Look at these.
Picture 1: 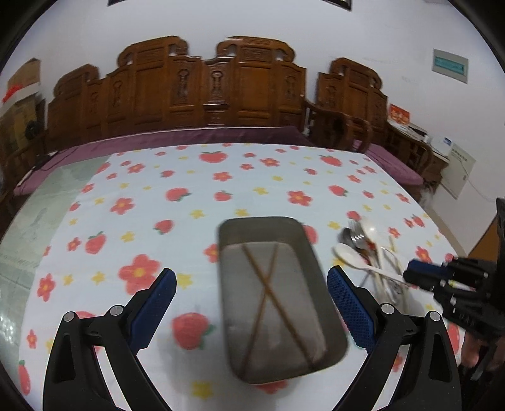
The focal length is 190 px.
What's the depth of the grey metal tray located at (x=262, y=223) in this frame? 28.2 centimetres.
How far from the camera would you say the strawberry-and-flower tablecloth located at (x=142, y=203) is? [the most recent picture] 36.1 centimetres.
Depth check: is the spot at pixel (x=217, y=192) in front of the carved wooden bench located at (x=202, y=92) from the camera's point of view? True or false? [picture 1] True.
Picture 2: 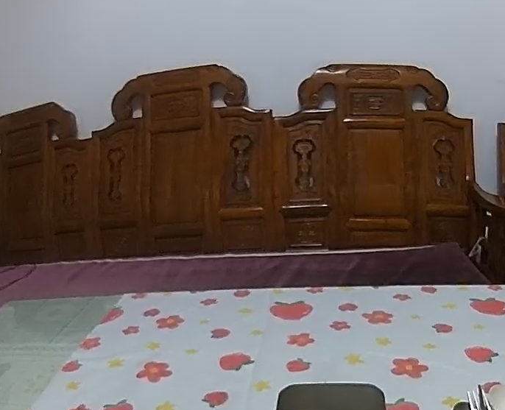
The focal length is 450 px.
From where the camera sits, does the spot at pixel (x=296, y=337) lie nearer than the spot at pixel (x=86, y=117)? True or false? True.
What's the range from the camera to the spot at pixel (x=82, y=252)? 170.0 centimetres.
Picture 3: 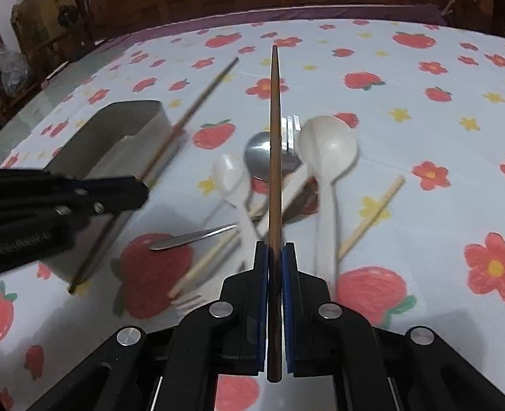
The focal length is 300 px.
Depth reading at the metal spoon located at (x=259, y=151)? 26.1 centimetres.
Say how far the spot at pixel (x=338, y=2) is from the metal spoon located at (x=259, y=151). 108.6 centimetres.
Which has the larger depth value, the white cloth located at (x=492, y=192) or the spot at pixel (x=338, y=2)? The spot at pixel (x=338, y=2).
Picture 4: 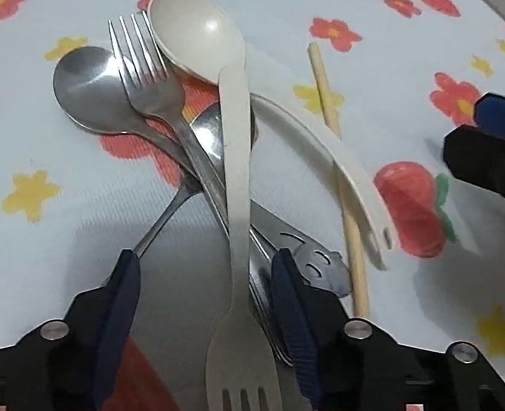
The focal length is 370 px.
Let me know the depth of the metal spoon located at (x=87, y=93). 14.8 centimetres.
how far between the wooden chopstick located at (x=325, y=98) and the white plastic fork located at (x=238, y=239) 9.4 centimetres.
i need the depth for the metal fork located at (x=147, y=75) 16.0 centimetres.
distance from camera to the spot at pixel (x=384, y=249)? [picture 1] 31.5 centimetres.
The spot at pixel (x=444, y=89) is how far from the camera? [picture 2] 147.7 centimetres.
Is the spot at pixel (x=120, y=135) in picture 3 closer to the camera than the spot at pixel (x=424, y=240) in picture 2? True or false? True.
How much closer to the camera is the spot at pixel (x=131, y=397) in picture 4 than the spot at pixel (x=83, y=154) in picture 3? 21.7 centimetres.
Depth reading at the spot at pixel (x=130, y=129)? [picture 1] 102.9 centimetres.
